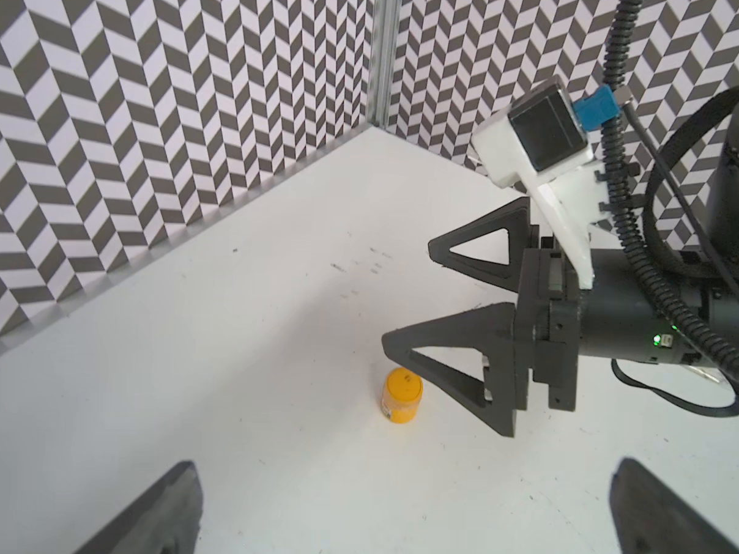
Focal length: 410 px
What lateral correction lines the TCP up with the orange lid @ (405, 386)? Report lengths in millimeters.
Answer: 17 mm right.
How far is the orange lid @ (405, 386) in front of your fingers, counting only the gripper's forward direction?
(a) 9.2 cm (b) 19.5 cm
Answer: (b) 19.5 cm
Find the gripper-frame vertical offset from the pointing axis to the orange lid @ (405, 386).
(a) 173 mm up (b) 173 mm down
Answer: (b) 173 mm down
